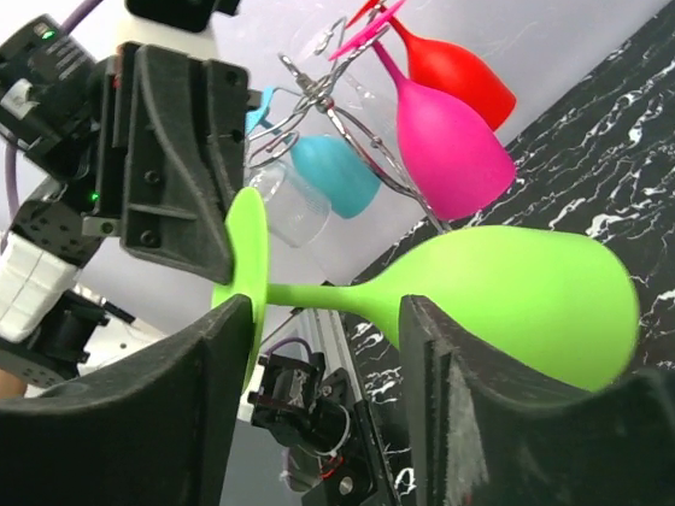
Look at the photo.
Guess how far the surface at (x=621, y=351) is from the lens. 19.4 cm.
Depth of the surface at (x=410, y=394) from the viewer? 12.0 cm.
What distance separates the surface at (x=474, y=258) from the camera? 18.6 cm.
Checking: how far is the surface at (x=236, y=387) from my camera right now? 11.9 cm.
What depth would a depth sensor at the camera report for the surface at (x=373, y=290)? 18.6 cm.
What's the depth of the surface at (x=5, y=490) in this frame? 4.3 cm.
